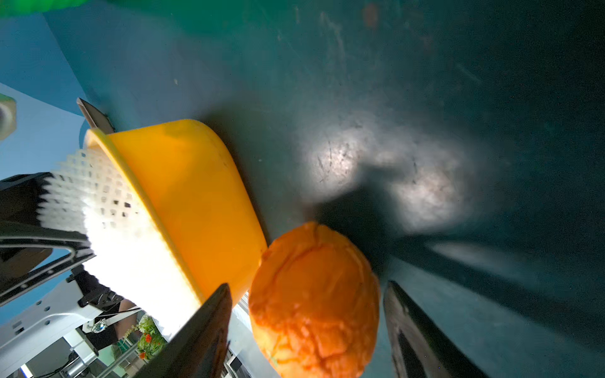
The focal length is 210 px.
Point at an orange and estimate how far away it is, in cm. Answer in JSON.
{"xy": [314, 290], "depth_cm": 8.8}
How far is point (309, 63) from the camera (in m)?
0.093
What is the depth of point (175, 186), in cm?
12.3
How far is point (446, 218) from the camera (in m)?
0.083
